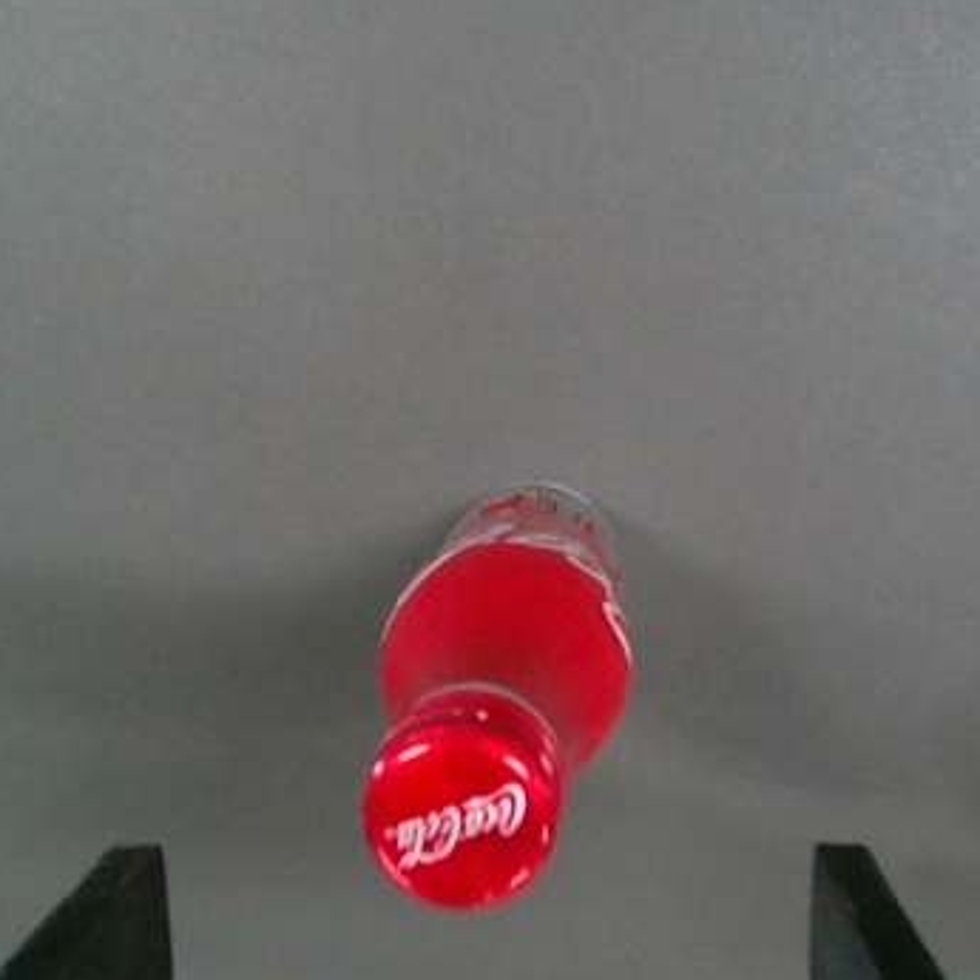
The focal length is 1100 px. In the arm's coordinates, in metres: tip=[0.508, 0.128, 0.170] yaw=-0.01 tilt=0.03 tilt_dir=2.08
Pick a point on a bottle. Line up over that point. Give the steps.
Bottle: pixel (507, 637)
Where the gripper would land: (478, 865)
Gap right in the image ~ 0.002 m
Gap up in the image ~ 0.021 m
Image right, in the arm's axes = (cos(yaw), sin(yaw)) = (cos(-0.01), sin(-0.01)) = (1.000, -0.010)
Image up, in the arm's axes = (-sin(yaw), cos(yaw)) = (0.010, 1.000)
Move = gap right * image right + gap up * image up = 0.002 * (1.000, -0.010) + 0.021 * (0.010, 1.000) = (0.002, 0.021) m
New position = tip + move = (0.508, 0.128) + (0.002, 0.021) = (0.510, 0.149) m
Length of the move = sqrt(0.002**2 + 0.021**2) = 0.021 m
Lined up to begin with (within 0.02 m)? 0.021 >= 0.02, so no
